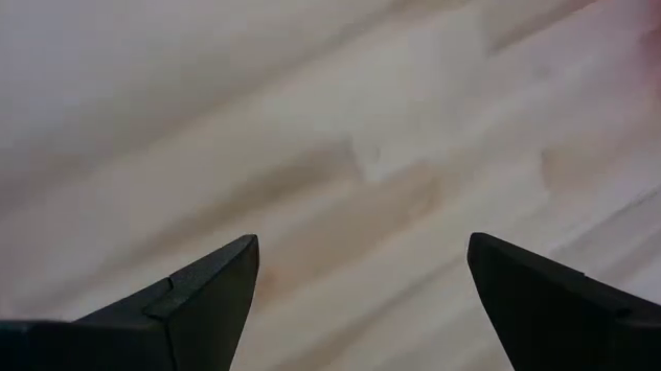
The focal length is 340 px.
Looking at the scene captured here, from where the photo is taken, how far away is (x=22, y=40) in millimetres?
191

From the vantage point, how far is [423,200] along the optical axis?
260 mm

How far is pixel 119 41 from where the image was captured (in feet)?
0.659

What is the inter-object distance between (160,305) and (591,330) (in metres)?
0.080

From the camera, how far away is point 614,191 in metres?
0.302

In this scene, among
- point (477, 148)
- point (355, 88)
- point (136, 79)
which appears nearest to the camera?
point (136, 79)

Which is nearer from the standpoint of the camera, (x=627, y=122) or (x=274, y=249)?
(x=274, y=249)

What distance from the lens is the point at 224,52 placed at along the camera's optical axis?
21.5cm

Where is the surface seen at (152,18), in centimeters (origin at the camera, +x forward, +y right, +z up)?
(20.3, -10.7, 10.0)

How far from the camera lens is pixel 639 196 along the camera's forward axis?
1.017 ft

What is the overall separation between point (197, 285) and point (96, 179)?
181 mm

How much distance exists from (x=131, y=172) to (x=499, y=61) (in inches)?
10.78

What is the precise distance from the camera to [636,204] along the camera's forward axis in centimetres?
31.0

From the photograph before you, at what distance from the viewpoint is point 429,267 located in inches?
10.57

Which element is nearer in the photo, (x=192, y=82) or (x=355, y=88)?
(x=192, y=82)

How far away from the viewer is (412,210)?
259 mm

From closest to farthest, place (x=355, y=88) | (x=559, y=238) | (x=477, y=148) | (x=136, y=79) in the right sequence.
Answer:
(x=136, y=79) → (x=355, y=88) → (x=477, y=148) → (x=559, y=238)

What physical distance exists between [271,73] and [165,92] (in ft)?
0.218

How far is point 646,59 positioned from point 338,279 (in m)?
0.326

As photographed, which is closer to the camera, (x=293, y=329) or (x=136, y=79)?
(x=136, y=79)

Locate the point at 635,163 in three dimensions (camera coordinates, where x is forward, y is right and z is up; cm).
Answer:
(30.4, 27.9, 2.0)

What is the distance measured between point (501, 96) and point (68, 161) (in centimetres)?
30.3

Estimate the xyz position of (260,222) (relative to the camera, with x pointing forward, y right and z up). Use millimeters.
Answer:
(234, -48, -25)
